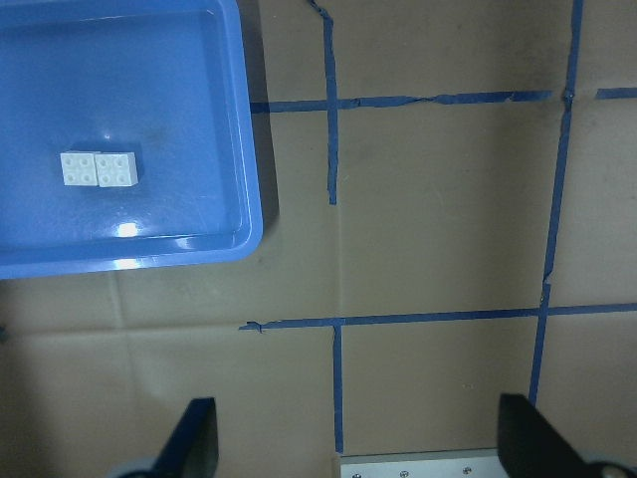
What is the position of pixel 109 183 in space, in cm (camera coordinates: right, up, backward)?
(-21.0, 5.5, -46.2)

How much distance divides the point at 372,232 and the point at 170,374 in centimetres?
29.4

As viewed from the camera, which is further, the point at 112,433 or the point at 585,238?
the point at 112,433

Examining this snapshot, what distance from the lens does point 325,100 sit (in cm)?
46.1

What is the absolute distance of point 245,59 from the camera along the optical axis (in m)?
0.448

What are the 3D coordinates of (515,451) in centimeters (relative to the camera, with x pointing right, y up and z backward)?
(5.6, -6.1, -13.2)

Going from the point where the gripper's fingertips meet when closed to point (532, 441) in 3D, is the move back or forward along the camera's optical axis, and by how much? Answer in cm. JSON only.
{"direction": "back", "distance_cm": 4.0}

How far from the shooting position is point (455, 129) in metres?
0.472

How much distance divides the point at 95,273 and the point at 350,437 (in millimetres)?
364

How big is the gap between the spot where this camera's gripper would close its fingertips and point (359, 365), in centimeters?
40.5

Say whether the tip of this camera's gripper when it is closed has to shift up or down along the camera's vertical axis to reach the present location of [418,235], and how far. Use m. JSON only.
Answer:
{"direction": "up", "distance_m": 0.062}

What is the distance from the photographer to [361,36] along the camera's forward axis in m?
0.444

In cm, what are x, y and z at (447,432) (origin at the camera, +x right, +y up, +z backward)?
(16.0, -24.4, -58.4)

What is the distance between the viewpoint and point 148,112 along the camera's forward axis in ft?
1.513

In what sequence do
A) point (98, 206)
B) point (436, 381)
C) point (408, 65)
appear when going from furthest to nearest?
1. point (436, 381)
2. point (98, 206)
3. point (408, 65)

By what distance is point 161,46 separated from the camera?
443mm

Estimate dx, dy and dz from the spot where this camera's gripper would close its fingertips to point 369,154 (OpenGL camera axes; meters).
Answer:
(0.039, 0.144, -0.317)

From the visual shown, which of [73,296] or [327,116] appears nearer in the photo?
[327,116]

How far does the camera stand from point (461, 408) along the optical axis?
574 millimetres

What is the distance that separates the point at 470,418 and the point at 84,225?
0.508 m

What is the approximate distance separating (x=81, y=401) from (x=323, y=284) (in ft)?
1.086

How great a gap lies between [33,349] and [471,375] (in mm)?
519

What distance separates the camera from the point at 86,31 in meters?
0.438

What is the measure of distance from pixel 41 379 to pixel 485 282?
533 mm

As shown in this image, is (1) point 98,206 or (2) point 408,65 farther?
(1) point 98,206

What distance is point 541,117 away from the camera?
471mm

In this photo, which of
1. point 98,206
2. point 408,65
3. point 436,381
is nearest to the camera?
point 408,65
